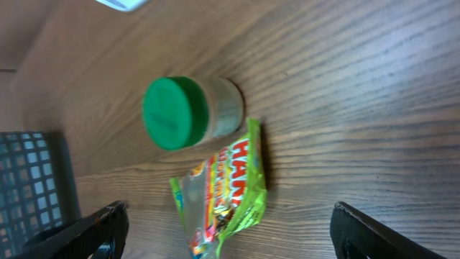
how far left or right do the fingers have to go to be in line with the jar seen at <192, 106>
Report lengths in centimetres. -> 3.0 centimetres left
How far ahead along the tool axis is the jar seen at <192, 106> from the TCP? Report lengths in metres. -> About 0.109 metres
